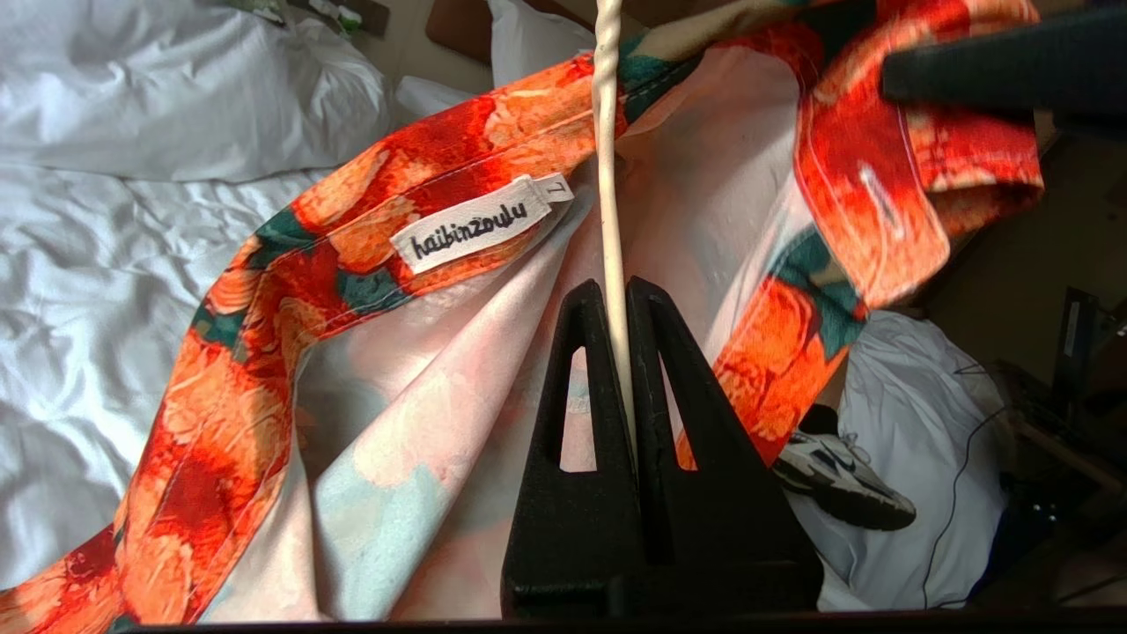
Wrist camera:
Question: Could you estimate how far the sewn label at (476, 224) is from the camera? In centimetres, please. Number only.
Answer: 17

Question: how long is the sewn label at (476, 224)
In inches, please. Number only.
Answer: 2

